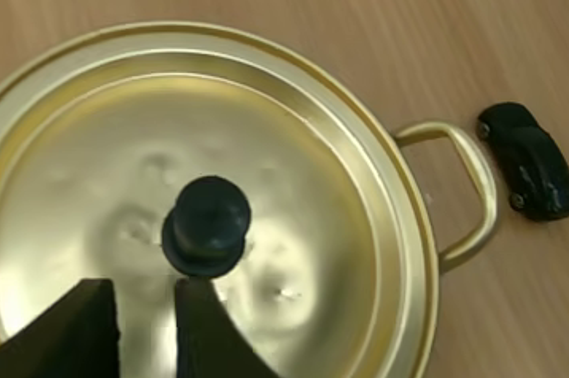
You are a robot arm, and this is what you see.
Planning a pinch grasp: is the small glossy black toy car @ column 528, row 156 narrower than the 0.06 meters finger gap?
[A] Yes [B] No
A

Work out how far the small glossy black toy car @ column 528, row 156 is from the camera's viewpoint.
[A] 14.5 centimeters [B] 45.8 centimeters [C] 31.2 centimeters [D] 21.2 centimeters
C

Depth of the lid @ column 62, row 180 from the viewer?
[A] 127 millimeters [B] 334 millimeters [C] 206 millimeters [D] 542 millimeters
C

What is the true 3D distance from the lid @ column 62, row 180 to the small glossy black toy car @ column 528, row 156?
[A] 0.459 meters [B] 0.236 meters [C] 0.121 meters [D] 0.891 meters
B

